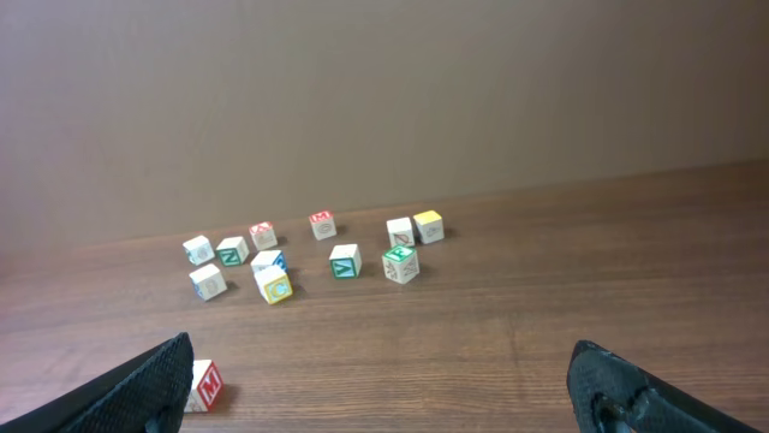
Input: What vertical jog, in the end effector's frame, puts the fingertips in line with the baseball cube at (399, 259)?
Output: 5.9 inches down
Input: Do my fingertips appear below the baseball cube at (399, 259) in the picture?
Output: yes
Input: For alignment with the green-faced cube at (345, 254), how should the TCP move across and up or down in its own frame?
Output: 1.7 inches left; 6.4 inches down
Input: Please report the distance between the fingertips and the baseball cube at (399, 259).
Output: 13.2 inches
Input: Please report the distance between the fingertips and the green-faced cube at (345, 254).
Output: 14.6 inches
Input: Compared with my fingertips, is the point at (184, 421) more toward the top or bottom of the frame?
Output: bottom
